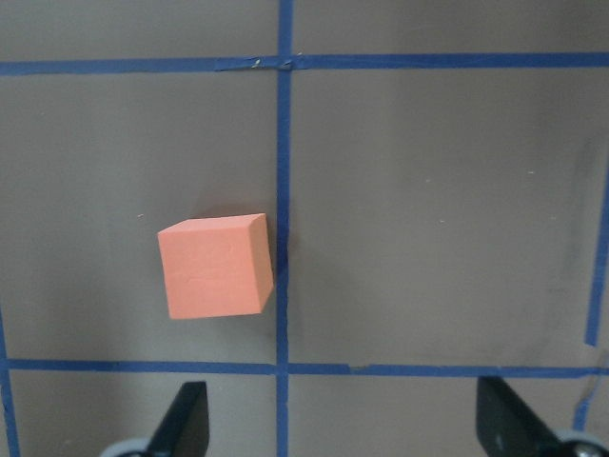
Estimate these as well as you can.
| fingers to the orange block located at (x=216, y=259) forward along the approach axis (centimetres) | 12.7 |
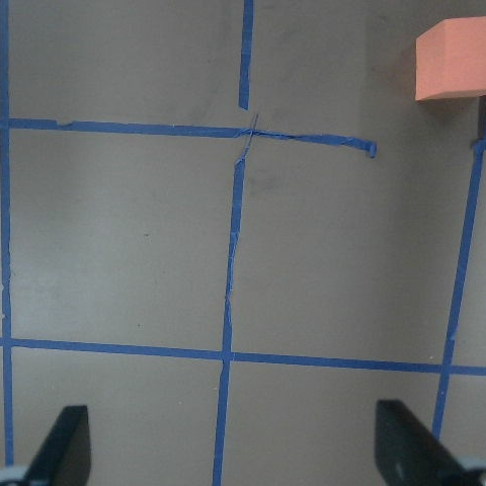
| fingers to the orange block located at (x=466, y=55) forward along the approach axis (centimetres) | 26.4 |
